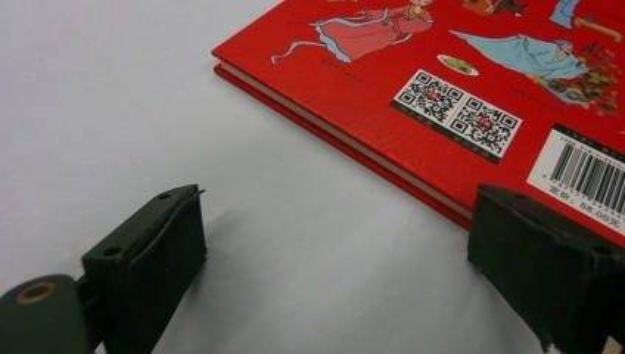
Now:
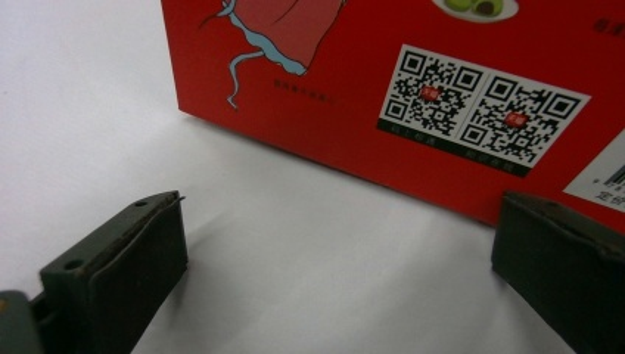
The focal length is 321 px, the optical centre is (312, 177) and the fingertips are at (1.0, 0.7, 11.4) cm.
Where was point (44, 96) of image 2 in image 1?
[67, 79]
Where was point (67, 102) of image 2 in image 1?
[90, 84]
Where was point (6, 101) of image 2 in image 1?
[29, 84]
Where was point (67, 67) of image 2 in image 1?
[85, 52]
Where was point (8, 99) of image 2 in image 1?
[30, 83]
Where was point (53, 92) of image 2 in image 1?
[76, 75]
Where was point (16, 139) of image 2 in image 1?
[46, 119]
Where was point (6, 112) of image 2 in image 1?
[32, 95]
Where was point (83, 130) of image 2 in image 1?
[110, 110]
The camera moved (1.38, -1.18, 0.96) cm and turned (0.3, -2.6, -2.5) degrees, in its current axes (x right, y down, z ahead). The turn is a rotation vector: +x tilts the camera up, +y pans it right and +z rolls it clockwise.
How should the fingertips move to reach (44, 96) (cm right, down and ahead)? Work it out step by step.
Match in image 1: (67, 79)
Lens distortion: small
With the camera's turn undone = (67, 79) rotated by (-0.3, 2.6, 2.5) degrees = (94, 74)
Shift in x = 94 - 44 = 50 px
Pixels from centre = 94 - 312 = -218 px
Depth = (focal length × move right - pixels from centre × move ahead) / shift = (321 × 1.38 - (-218) × 0.96) / 50 = (442.98 - (-209.28)) / 50 = 652.26 / 50 = 13.0 cm
Right of the camera = (x - centre x) × depth / focal length = (44 - 312) × 13.0 / 321 = -10.9 cm
Down from the camera = (y - centre y) × depth / focal length = (96 - 177) × 13.0 / 321 = -3.3 cm
From the fingertips = (right, down, depth) - fingertips = (-10.9, -3.3, 13.0) - (1.0, 0.7, 11.4) = (-11.9, -4.0, 1.6) cm
Between the fingers? no
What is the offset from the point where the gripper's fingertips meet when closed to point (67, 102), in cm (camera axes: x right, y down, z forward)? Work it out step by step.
Match in image 1: (90, 84)
Lens distortion: small
With the camera's turn undone = (90, 84) rotated by (-0.3, 2.6, 2.5) degrees = (115, 80)
Shift in x = 115 - 67 = 48 px
Pixels from centre = 115 - 312 = -197 px
Depth = (focal length × move right - pixels from centre × move ahead) / shift = (321 × 1.38 - (-197) × 0.96) / 48 = (442.98 - (-189.12)) / 48 = 632.1 / 48 = 13.2 cm
Right of the camera = (x - centre x) × depth / focal length = (67 - 312) × 13.2 / 321 = -10.1 cm
Down from the camera = (y - centre y) × depth / focal length = (102 - 177) × 13.2 / 321 = -3.1 cm
From the fingertips = (right, down, depth) - fingertips = (-10.1, -3.1, 13.2) - (1.0, 0.7, 11.4) = (-11.1, -3.8, 1.8) cm
Between the fingers? no
